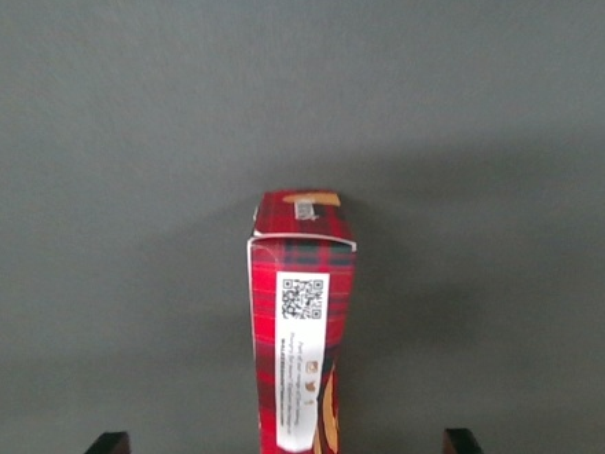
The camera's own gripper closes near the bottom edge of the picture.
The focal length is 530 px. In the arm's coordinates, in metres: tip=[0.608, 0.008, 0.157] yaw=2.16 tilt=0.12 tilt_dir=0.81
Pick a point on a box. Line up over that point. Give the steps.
Box: at (303, 381)
Where the gripper would land: (287, 365)
Error right in the image: about 0.006 m
Error up in the image: about -0.007 m
Image right, in the arm's axes = (cos(yaw), sin(yaw)) = (cos(2.16), sin(2.16)) = (-0.556, 0.831)
Image up, in the arm's axes = (-sin(yaw), cos(yaw)) = (-0.831, -0.556)
Move = error right * image right + error up * image up = 0.006 * (-0.556, 0.831) + (-0.007) * (-0.831, -0.556) = (0.002, 0.009) m
Target = tip + move = (0.608, 0.008) + (0.002, 0.009) = (0.610, 0.017) m
Distance to move = sqrt(0.002^2 + 0.009^2) = 0.009 m
Lined up before moving (within 0.02 m)? 0.009 < 0.02, so yes
